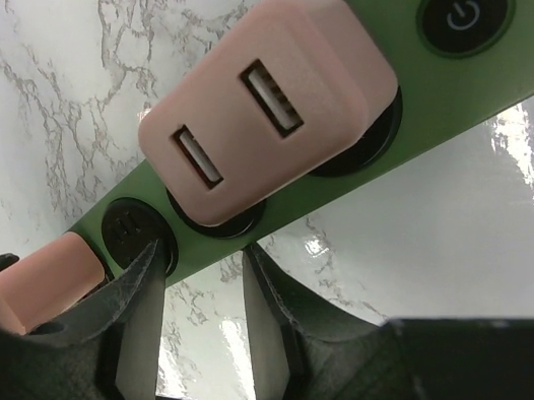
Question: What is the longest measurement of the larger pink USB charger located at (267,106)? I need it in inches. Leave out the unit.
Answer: 2.3

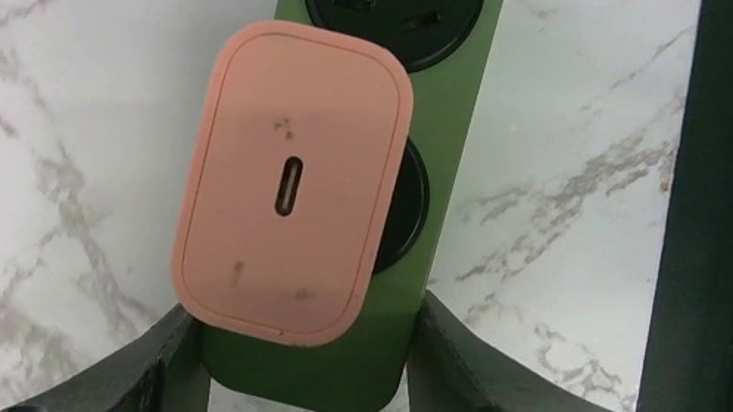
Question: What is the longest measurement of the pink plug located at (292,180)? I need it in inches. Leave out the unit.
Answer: 2.1

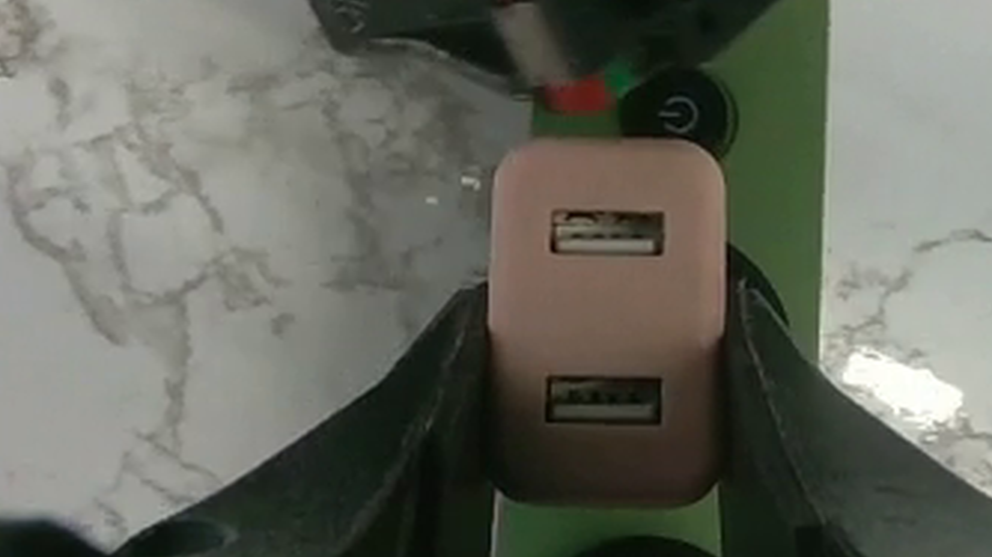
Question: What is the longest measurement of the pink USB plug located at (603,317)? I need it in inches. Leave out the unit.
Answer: 1.5

